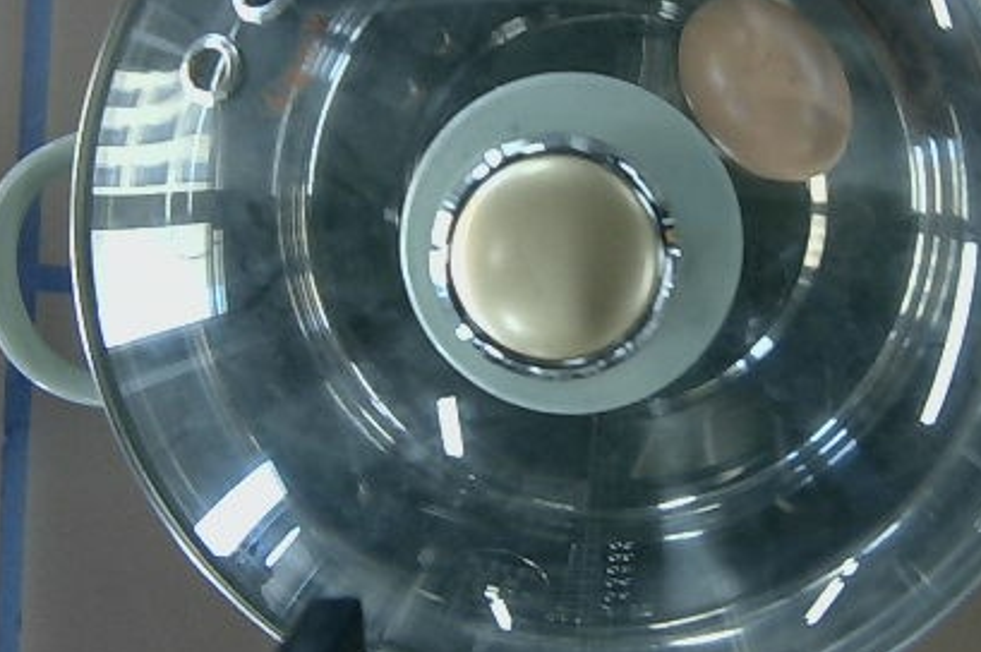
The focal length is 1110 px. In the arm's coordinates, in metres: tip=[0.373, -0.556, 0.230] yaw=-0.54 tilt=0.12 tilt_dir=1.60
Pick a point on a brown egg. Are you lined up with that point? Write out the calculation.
Brown egg: at (763, 80)
Going straight down, the gripper lands at: (693, 383)
Offset right in the picture ~ 0.019 m
Offset up in the picture ~ 0.093 m
Picture right, in the arm's axes = (cos(yaw), sin(yaw)) = (cos(-0.54), sin(-0.54)) = (0.858, -0.514)
Picture up, in the arm's axes = (-sin(yaw), cos(yaw)) = (0.514, 0.858)
Move = offset right * picture right + offset up * picture up = 0.019 * (0.858, -0.514) + 0.093 * (0.514, 0.858) = (0.064, 0.070) m
New position = tip + move = (0.373, -0.556) + (0.064, 0.070) = (0.437, -0.486) m
Length of the move = sqrt(0.064**2 + 0.070**2) = 0.095 m
Lined up (within 0.02 m)? 0.095 >= 0.02, so no
